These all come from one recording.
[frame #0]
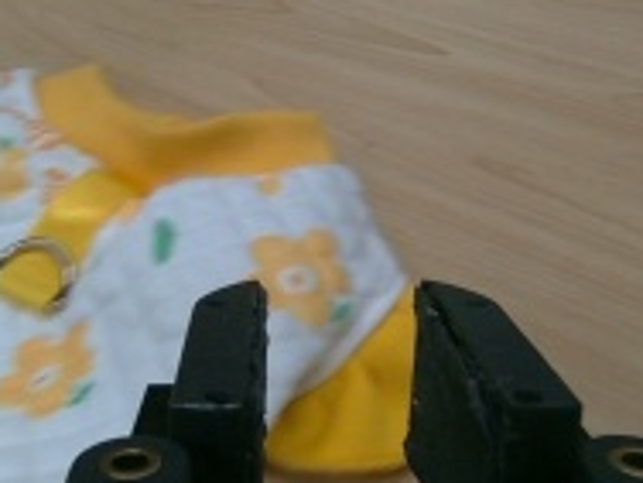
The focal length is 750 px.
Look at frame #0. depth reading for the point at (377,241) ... 206 mm
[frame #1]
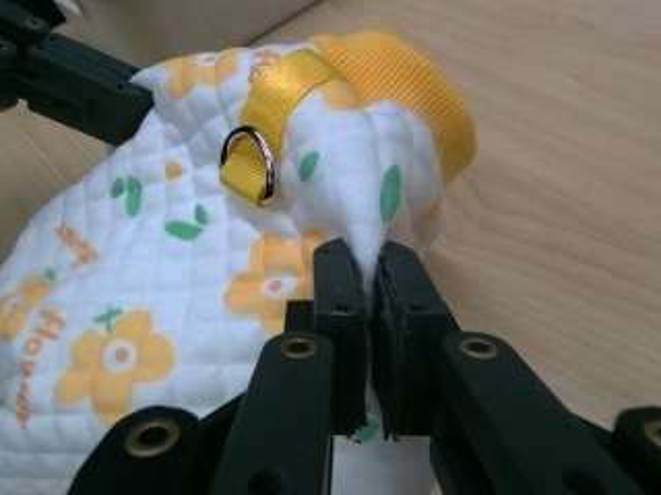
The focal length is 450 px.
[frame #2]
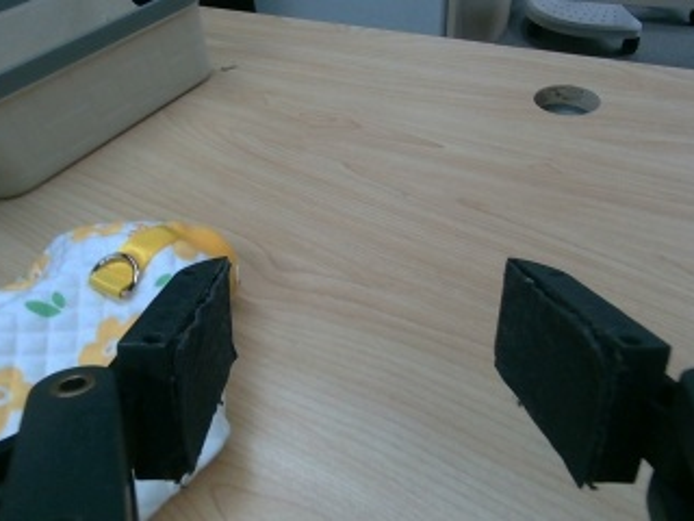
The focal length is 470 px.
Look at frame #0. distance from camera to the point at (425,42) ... 302 mm
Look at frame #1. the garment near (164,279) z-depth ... 103 mm
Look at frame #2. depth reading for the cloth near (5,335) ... 183 mm
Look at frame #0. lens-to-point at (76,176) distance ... 222 mm
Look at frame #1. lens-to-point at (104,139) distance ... 157 mm
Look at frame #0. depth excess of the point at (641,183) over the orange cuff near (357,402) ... 66 mm
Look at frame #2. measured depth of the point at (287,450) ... 207 mm
